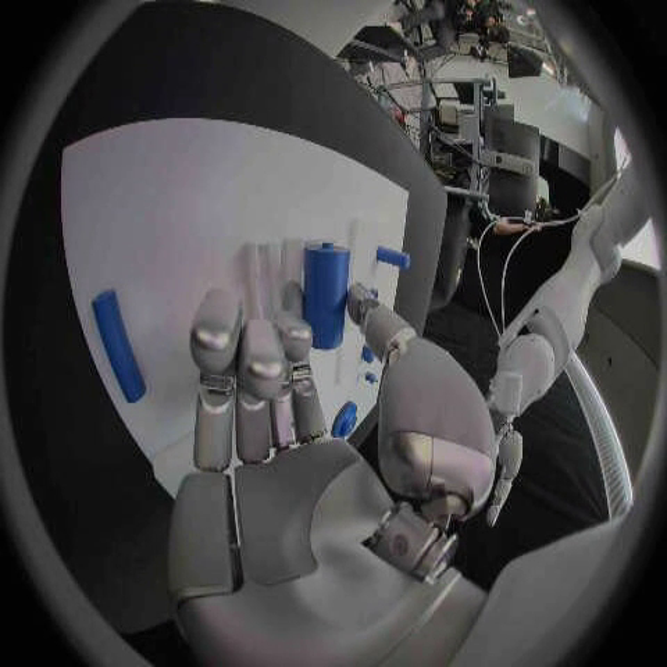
At what distance from the camera does the spot at pixel <273, 202> appear in centimetres? Round it.
11cm
Tell me the distance from the viewpoint to the spot at pixel <343, 418>. Use centimetres. Round it.
29cm
Give me the depth of the spot at pixel <452, 257>. Use centimetres. Round it.
112cm
the depth at the spot at pixel <202, 264> in centimetres? Round it.
9cm
How far from the camera would you say the spot at pixel <198, 199> is in centimetres? Round it.
8cm
What's the depth to the spot at pixel <421, 238> in centimetres? Round it.
36cm
Please tell me the depth of the spot at pixel <270, 266> as seen from the camera. Use centimetres. Round it.
13cm
need distance the spot at pixel <421, 238> to the spot at pixel <343, 418>
Use centimetres. Round it.
34cm
